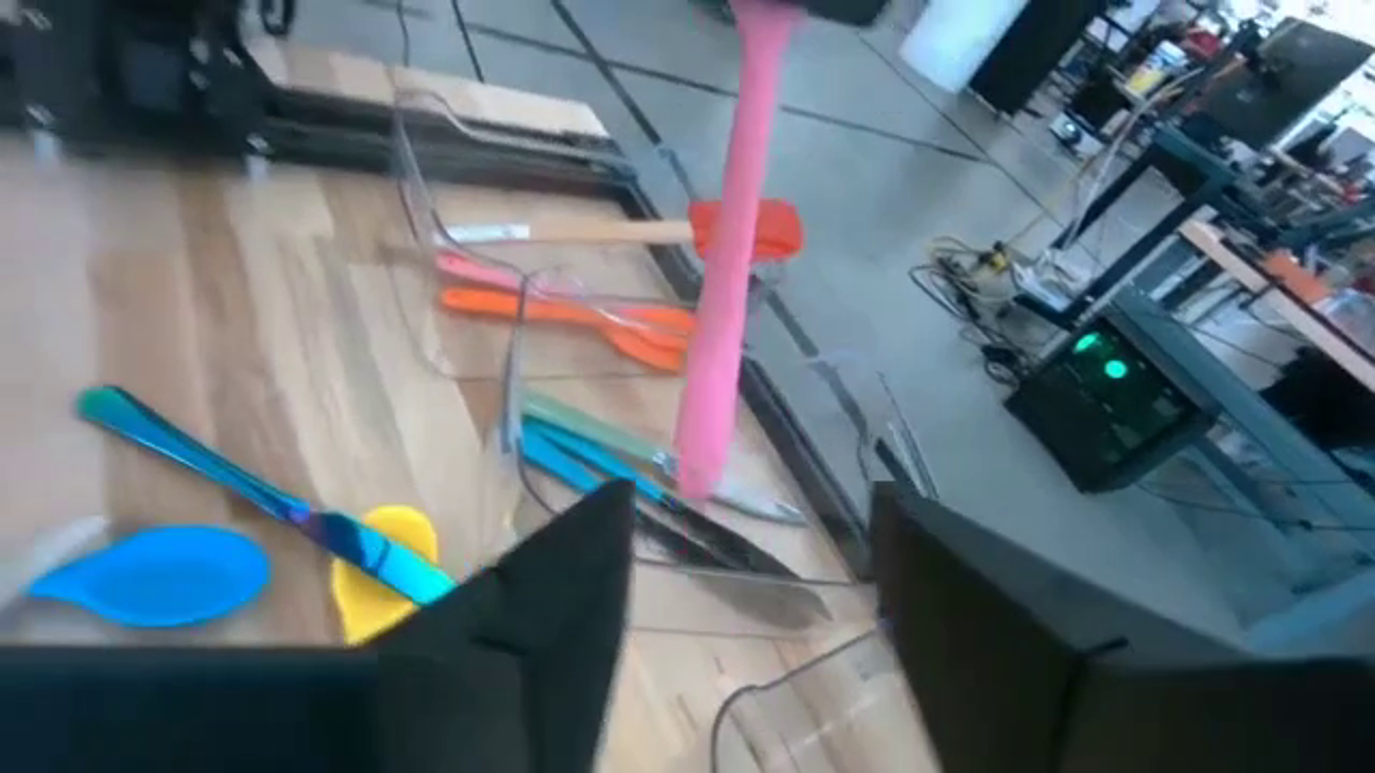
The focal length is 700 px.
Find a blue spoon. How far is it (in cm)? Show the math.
Pixel: (175, 576)
Endpoints: (149, 529), (149, 625)
Apparent size = 625 - 529 = 96 px
True size: about 4.0 cm
Depth = focal length * true size / apparent size = 700 * 4.0 / 96 = 29.2 cm
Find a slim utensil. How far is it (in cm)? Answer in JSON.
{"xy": [112, 409], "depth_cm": 32.6}
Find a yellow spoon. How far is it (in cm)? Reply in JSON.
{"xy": [370, 604], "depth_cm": 31.8}
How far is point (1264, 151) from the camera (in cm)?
286.1
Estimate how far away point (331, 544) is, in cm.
32.5
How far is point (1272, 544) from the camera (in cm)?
280.7
